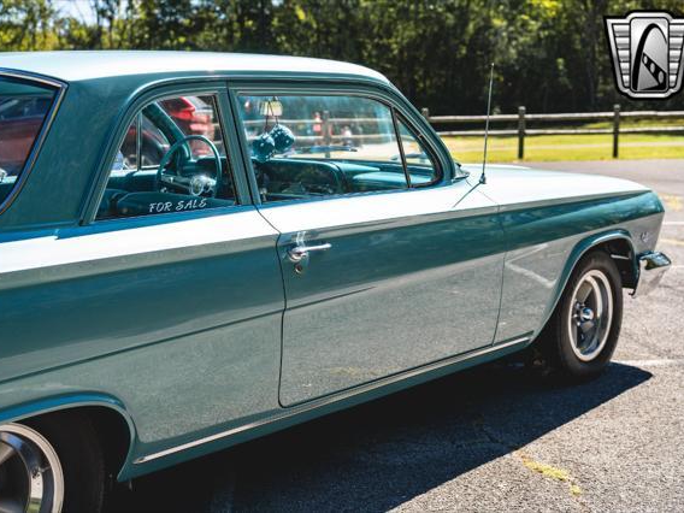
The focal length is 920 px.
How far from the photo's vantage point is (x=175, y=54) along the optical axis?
131 inches

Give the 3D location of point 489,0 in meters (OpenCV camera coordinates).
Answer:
(7.72, -13.39, 48.23)

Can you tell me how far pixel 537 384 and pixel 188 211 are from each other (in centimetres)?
252

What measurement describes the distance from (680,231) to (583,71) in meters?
45.2

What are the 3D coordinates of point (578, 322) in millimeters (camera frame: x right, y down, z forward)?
(1252, 347, 4884)

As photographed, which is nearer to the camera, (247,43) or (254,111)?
(254,111)

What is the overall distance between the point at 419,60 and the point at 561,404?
4668 cm

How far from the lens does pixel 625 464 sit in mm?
3858

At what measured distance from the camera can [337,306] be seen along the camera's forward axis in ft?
11.1

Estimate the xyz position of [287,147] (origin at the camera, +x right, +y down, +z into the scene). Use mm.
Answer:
(-228, -452, 3816)

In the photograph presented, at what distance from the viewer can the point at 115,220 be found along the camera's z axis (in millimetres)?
2852

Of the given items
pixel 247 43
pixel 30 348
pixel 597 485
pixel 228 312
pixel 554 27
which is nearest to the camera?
pixel 30 348

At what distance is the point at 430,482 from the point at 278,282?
111 cm

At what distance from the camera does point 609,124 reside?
134 ft

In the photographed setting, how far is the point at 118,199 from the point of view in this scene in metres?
2.98

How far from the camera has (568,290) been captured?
4687 mm

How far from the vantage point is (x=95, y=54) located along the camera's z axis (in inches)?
126

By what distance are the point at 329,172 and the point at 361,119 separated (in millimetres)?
343

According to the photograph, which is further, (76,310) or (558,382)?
(558,382)

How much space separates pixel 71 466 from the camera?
2771mm

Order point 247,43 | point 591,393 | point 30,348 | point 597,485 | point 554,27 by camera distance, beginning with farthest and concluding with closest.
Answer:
point 554,27 → point 247,43 → point 591,393 → point 597,485 → point 30,348

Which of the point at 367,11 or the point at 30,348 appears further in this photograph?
the point at 367,11

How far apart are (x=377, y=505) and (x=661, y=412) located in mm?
1768
